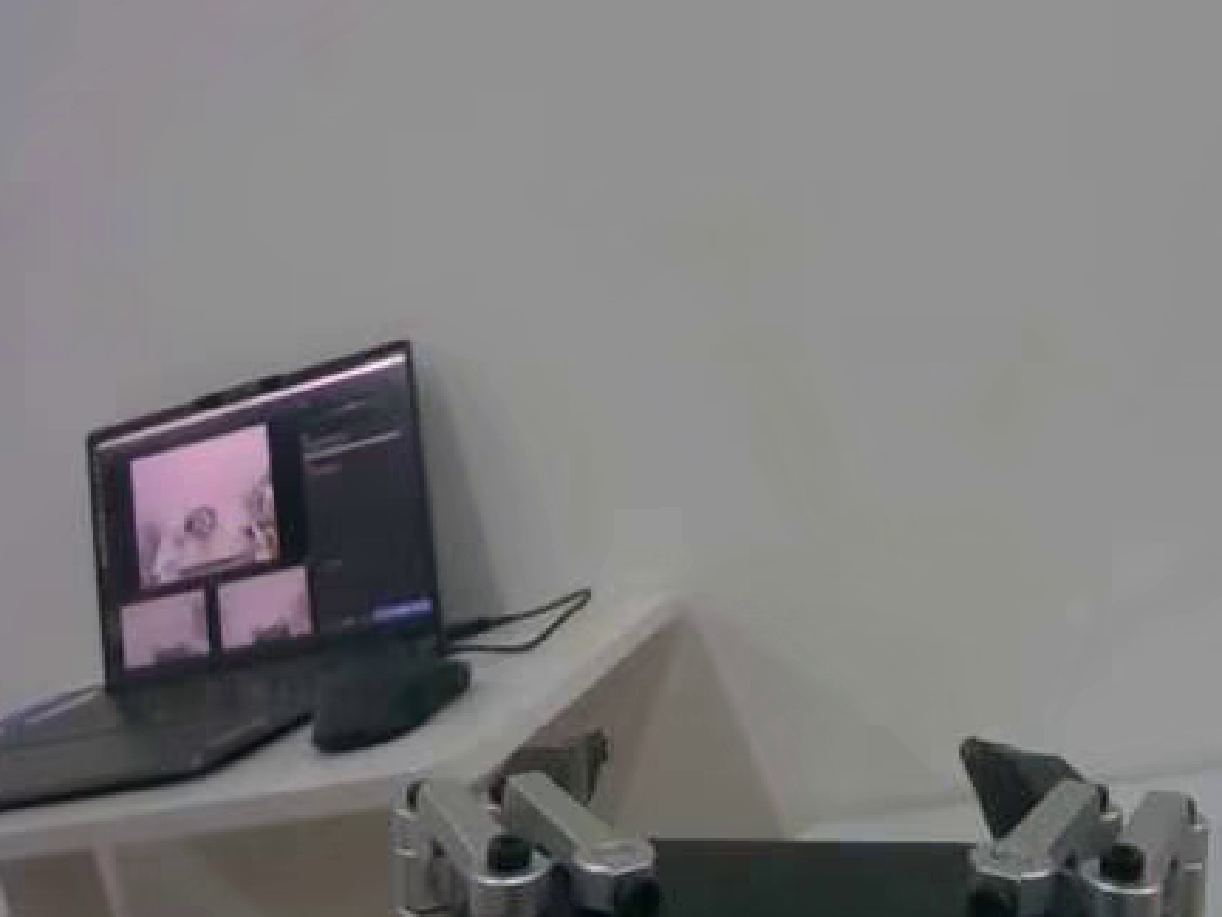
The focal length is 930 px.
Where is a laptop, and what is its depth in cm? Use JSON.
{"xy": [270, 609], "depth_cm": 77.3}
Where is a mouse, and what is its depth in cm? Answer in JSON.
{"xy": [363, 717], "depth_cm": 48.8}
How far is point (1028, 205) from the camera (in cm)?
66.0
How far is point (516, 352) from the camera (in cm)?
75.8
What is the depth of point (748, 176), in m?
0.699
